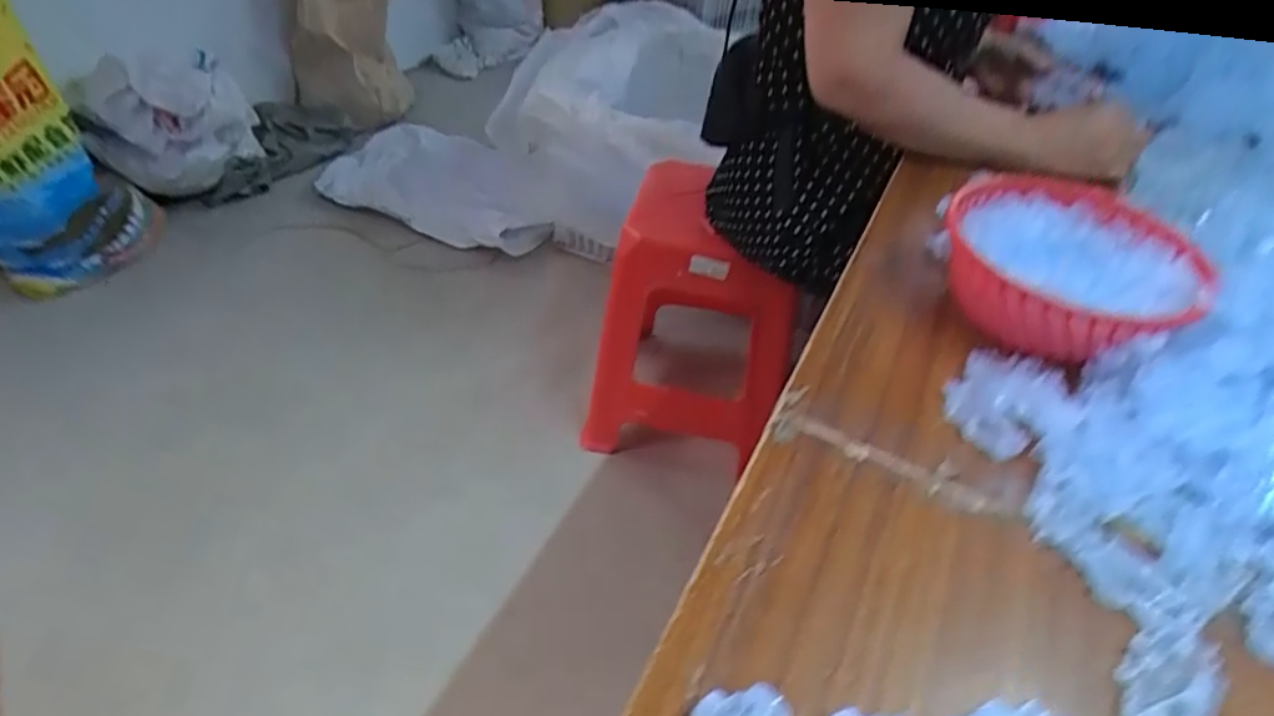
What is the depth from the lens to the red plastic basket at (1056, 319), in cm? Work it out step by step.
Edges: (945, 231), (1216, 286)
Real span parallel to the image plane ≈ 23.5 cm
Span in pixels = √((1216 - 945)² + (286 - 231)²) = 277 px
Focal length ≈ 710 px
Depth = focal length · real span / span in pixels = 710 · 23.5 / 277 = 60.2 cm
